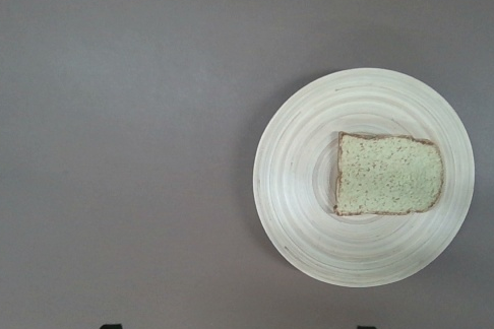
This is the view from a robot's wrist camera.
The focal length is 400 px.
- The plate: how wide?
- 303 mm
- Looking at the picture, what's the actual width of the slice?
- 140 mm
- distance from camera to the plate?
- 574 mm
